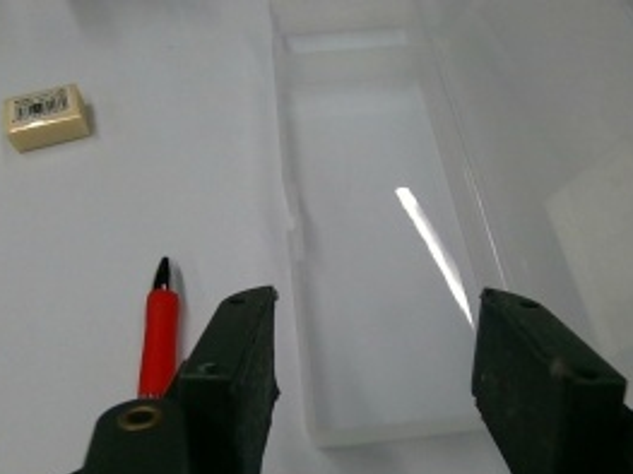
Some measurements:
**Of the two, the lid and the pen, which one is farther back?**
The pen

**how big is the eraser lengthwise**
3.6 cm

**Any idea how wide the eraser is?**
2.4 cm

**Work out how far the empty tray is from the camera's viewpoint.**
20.8 cm

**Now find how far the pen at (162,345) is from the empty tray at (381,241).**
9.1 cm

